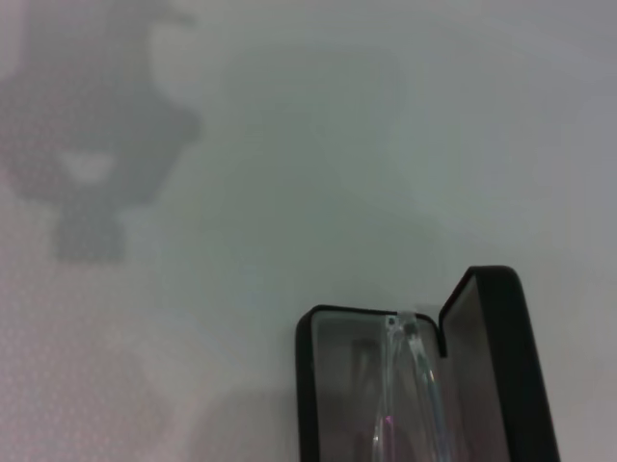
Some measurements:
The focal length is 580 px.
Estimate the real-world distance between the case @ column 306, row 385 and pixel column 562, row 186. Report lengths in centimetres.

23.5 cm.

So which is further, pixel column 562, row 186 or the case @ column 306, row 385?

Pixel column 562, row 186.

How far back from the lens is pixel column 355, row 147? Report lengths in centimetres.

30.8 cm.

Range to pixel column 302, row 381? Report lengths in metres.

0.232 m.

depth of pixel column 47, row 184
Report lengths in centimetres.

22.6 cm.

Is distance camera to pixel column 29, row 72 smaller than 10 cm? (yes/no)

No.

